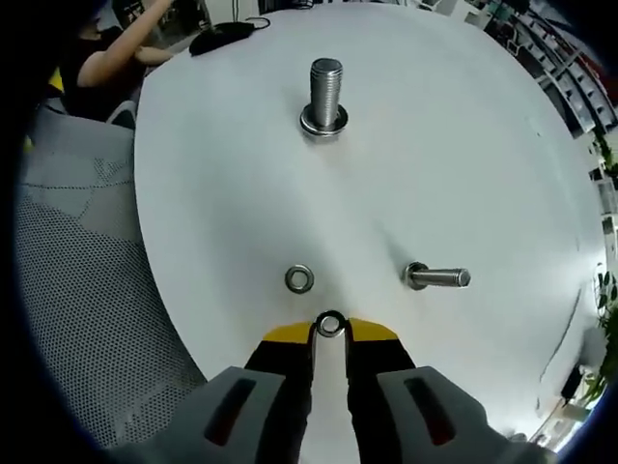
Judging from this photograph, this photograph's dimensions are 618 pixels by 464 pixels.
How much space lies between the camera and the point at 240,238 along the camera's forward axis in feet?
0.465

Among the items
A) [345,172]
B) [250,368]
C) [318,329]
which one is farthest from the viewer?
[345,172]

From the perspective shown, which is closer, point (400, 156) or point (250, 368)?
point (250, 368)

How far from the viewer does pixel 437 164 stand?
0.504ft

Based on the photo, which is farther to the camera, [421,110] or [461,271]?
[421,110]

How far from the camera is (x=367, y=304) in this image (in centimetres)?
13.4

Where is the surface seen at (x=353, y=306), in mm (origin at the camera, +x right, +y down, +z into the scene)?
(23, 53, 134)

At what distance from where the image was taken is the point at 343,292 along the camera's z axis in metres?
0.136

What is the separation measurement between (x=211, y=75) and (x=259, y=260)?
0.245m

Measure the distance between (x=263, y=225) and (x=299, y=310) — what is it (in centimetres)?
6.6

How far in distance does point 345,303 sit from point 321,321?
0.070ft

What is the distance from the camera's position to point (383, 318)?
0.434 feet

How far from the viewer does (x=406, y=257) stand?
140mm

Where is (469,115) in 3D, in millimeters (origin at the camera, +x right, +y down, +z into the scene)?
(184, -143, 168)

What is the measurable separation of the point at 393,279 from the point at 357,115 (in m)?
0.143

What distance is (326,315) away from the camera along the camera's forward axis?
12.6cm

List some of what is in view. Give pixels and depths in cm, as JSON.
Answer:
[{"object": "washer", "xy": [330, 324], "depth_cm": 13.0}, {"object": "upright threaded stud", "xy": [324, 94], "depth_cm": 10.8}]

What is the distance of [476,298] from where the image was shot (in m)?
0.134
